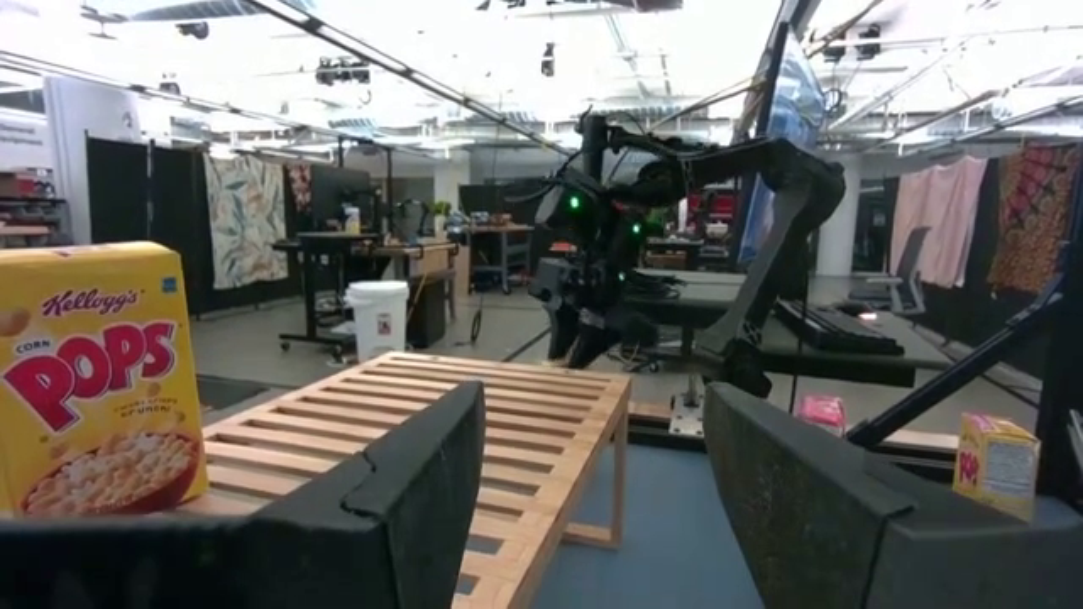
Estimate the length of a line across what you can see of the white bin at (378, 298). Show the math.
True size ~ 35.9 cm
Opposite edges: (354, 321), (405, 321)
Size in the image = 405 - 354 = 51 px
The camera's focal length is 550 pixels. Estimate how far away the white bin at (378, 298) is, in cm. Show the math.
Depth = focal length * true size / size in the image = 550 * 35.9 / 51 = 387.2 cm
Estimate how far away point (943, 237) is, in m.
4.541
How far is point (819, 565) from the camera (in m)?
0.069
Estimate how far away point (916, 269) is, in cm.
472.4
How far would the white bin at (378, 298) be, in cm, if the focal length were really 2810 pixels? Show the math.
Depth = focal length * true size / size in the image = 2810 * 35.9 / 51 = 1978.0 cm
